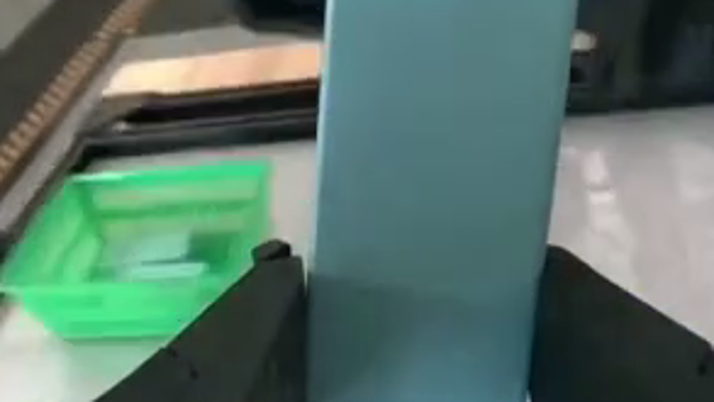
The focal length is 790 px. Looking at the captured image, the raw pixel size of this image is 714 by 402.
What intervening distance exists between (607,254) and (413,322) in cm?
40.1

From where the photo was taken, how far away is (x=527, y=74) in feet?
0.308

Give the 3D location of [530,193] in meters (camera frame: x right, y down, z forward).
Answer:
(0.021, -0.001, 0.097)

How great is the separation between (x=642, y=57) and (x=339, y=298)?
15.4cm

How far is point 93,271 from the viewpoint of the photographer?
546 millimetres

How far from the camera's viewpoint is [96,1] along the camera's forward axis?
353.8 centimetres

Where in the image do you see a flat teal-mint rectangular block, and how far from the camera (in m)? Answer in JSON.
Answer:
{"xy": [439, 186], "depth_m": 0.097}

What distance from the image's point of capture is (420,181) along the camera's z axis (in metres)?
0.097

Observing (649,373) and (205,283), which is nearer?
(649,373)

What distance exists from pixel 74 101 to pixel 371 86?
2911 mm

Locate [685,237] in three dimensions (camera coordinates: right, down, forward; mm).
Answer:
(196, 21, 474)

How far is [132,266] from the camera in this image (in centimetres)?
52.4

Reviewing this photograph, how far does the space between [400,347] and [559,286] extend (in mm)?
21

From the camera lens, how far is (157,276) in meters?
0.508

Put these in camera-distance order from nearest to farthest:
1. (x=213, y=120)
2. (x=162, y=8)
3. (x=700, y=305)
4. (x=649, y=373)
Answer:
(x=649, y=373) → (x=700, y=305) → (x=213, y=120) → (x=162, y=8)

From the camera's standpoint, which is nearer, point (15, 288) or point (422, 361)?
point (422, 361)

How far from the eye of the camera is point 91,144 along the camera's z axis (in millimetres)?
677

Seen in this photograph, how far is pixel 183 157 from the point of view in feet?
2.167
